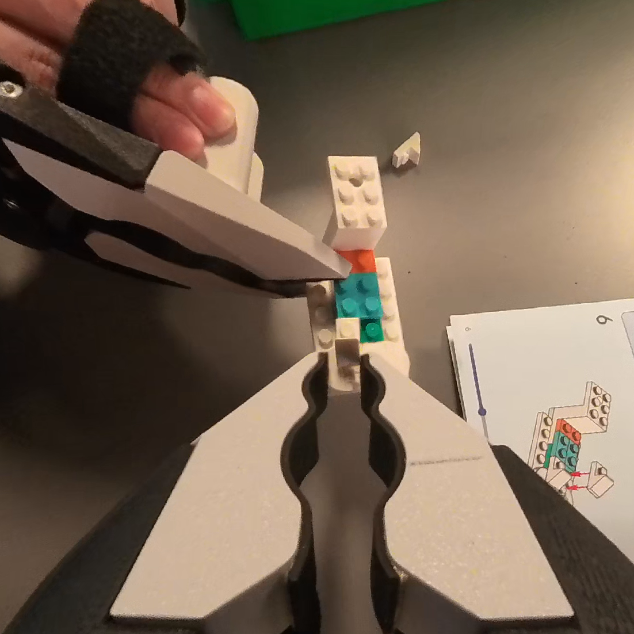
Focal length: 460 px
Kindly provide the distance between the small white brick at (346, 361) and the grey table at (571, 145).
~16.9 cm.

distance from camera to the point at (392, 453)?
~9.4 cm.

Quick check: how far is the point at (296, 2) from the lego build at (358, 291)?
~16.9 cm.

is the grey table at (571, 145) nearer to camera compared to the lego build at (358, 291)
No.

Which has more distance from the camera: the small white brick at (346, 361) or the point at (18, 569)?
The point at (18, 569).

